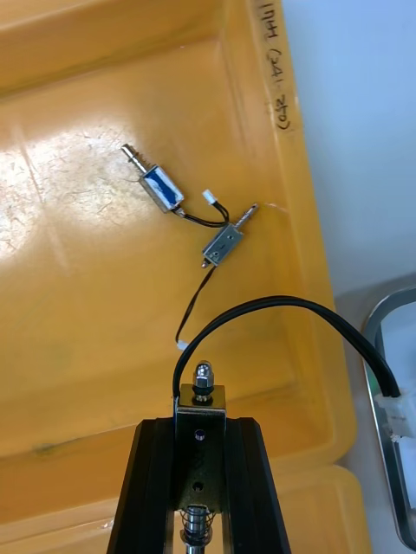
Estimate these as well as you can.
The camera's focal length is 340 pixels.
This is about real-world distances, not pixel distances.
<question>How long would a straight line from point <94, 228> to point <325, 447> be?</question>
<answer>Roughly 0.220 m</answer>
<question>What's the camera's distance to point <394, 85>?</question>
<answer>Roughly 0.234 m</answer>
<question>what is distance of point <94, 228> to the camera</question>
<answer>Roughly 0.250 m</answer>
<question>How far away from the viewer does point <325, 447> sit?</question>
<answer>Roughly 0.224 m</answer>
